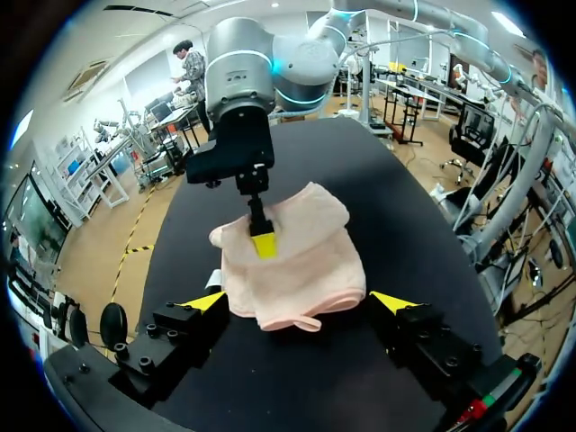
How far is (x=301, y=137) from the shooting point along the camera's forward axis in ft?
2.014

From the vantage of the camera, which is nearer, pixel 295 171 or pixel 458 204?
pixel 295 171

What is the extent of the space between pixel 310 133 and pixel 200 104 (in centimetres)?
194.4

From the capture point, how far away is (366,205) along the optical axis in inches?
14.94

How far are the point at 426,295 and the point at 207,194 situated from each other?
0.533 meters

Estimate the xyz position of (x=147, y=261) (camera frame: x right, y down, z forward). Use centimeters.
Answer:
(-121.5, 31.8, 119.8)

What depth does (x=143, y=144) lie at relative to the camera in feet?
5.698

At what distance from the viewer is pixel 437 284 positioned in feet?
0.809

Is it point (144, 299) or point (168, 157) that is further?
point (168, 157)

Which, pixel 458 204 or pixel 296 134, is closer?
pixel 296 134

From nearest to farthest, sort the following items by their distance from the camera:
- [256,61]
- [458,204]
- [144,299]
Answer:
[256,61] < [144,299] < [458,204]

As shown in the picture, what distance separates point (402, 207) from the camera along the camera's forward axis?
1.200ft

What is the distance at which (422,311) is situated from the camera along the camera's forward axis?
0.233ft

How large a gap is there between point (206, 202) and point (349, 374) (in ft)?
1.537

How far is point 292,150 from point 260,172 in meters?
0.410

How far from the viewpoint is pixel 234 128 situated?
178 millimetres

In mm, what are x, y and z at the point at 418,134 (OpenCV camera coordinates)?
(1776, -1276, 2124)

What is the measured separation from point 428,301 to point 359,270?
14.2cm

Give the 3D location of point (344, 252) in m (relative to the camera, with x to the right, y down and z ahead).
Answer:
(0.069, 0.042, 0.259)

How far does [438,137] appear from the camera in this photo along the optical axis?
2.095m

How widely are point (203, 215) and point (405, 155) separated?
83.08 inches

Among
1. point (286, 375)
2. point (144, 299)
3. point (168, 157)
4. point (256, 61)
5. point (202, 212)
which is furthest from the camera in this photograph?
point (168, 157)

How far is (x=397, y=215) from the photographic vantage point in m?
0.353
